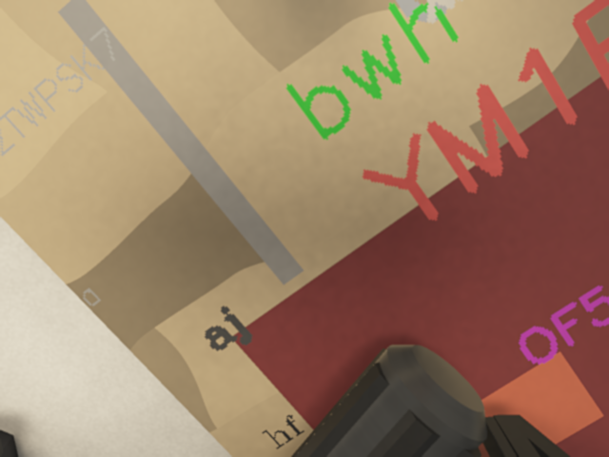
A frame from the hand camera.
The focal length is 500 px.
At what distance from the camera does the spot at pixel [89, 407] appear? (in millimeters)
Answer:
97 mm
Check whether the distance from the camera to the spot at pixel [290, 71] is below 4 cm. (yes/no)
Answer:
no
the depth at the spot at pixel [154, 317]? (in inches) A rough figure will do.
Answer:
4 in
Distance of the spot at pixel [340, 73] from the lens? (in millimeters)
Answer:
80 mm
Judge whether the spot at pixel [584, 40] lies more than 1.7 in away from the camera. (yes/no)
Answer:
yes
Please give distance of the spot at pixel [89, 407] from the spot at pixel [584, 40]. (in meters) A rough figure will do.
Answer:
0.11 m
